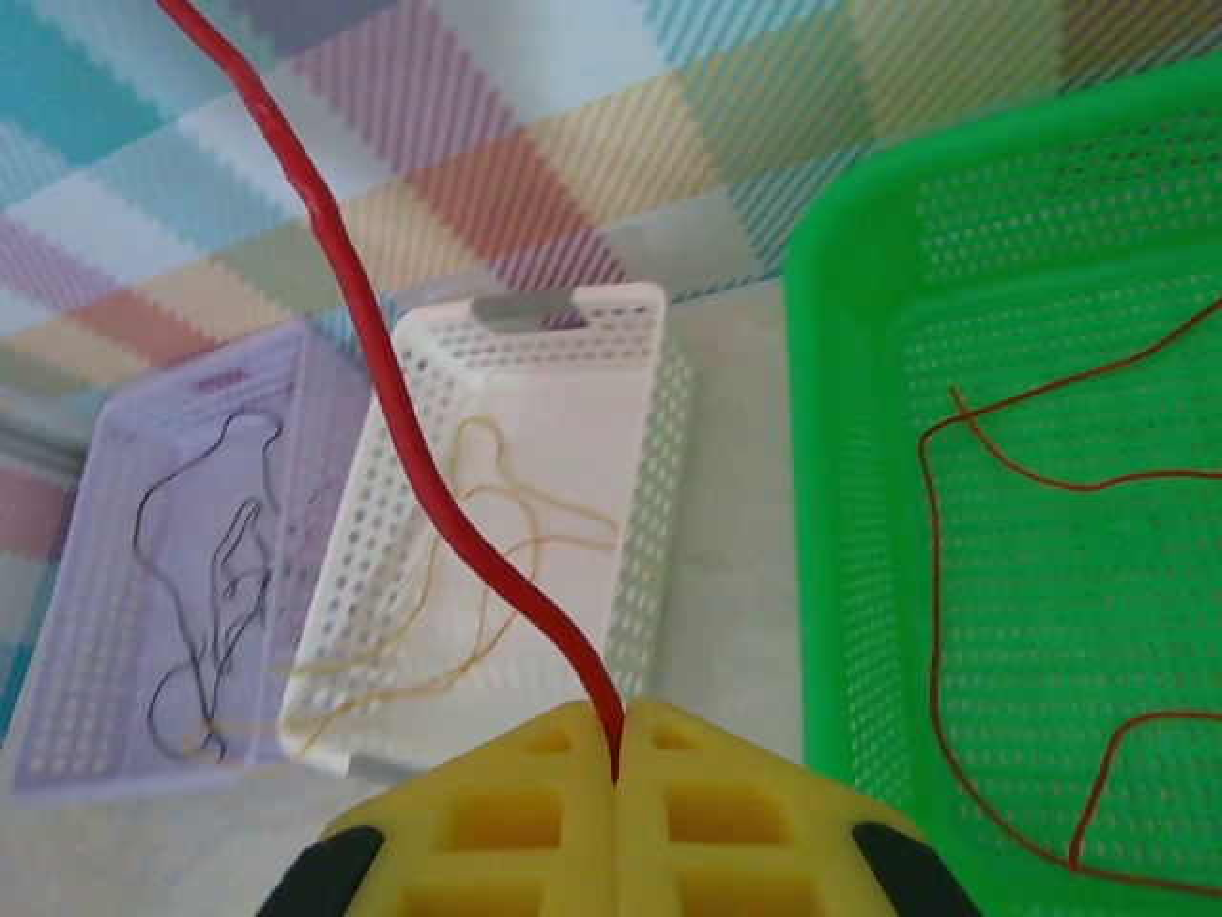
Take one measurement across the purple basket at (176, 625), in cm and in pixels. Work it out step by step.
Real span ≈ 33.8 cm
Edges: (134, 793), (249, 339)
Span in the image = sqrt((249 - 134)^2 + (793 - 339)^2) = 468 px
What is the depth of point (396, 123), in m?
0.413
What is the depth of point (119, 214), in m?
0.487
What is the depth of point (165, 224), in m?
0.496
